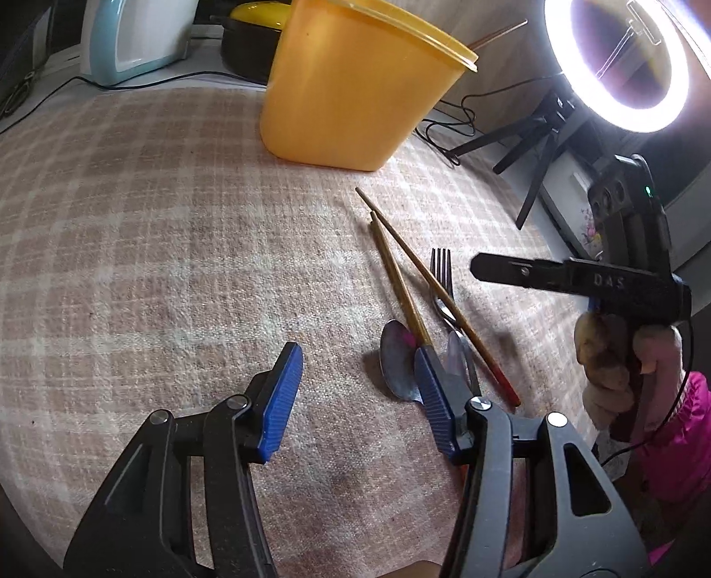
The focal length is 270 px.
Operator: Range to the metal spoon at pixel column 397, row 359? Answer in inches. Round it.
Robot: approximately 6 in
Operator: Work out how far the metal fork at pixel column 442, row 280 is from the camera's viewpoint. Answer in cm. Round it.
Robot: approximately 20 cm
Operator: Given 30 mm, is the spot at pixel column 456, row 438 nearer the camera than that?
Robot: no
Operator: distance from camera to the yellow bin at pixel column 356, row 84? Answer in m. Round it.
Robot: approximately 0.14 m
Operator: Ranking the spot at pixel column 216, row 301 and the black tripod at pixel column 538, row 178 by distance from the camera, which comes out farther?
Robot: the black tripod at pixel column 538, row 178
